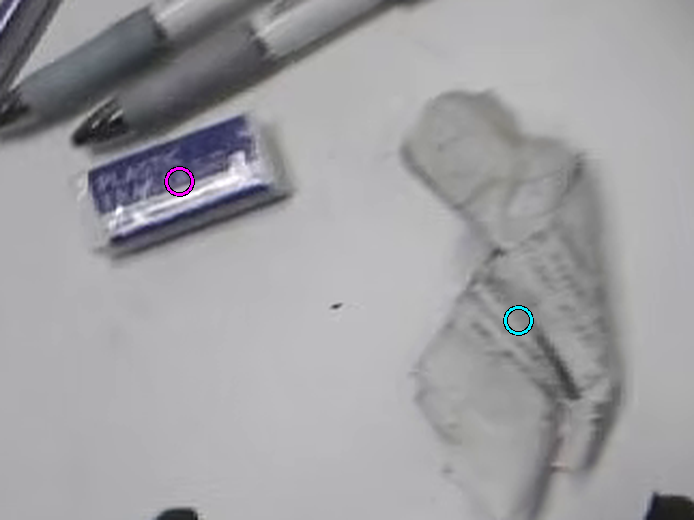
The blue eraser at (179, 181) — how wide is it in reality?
Just about 0.021 meters.
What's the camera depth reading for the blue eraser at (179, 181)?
0.251 meters, roughly.
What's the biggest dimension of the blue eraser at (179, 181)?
Somewhere around 0.048 meters.
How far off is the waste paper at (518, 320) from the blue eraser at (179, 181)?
I'd say 0.088 meters.
